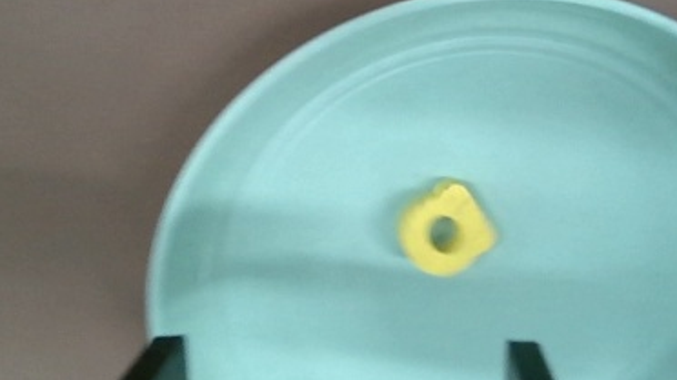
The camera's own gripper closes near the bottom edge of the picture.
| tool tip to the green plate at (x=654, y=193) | 4 inches |
